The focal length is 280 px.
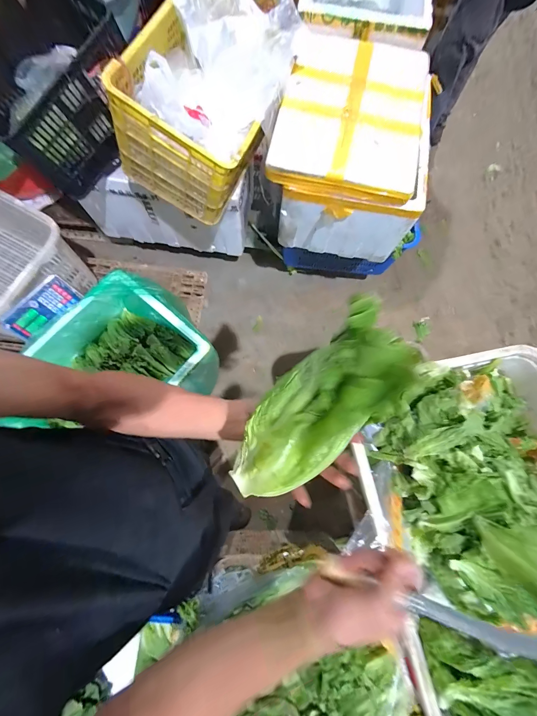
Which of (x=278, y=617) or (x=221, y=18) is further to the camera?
(x=221, y=18)

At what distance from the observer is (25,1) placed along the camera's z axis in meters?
0.91

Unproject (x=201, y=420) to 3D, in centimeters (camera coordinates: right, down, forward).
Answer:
(-9.4, 8.7, 39.3)

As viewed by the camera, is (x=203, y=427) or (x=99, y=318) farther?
(x=99, y=318)

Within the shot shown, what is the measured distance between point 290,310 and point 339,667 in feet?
4.17

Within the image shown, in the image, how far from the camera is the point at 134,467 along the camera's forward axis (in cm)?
38.3

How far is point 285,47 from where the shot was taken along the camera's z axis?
2.938 feet

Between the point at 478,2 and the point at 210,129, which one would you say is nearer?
the point at 210,129

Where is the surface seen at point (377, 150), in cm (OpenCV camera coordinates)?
(34.4, -65.1, 88.1)

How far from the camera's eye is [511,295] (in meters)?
1.79

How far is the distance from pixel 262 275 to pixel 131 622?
158.7 centimetres

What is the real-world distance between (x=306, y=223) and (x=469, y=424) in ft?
2.63

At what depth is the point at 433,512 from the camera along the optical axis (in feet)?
2.25

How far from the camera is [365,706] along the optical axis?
1.722ft

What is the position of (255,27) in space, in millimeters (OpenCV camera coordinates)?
(-40, -1048, 888)

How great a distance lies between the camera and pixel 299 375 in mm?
280

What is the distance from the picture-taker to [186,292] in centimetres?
146.8

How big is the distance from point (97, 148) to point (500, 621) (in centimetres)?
179.1

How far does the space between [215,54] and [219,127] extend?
0.20 metres

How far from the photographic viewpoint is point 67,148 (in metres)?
0.97

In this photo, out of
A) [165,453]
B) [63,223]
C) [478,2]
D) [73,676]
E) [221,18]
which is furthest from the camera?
[63,223]

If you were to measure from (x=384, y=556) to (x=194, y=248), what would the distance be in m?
1.53

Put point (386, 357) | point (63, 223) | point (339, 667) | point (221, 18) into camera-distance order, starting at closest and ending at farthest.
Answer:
point (386, 357)
point (339, 667)
point (221, 18)
point (63, 223)
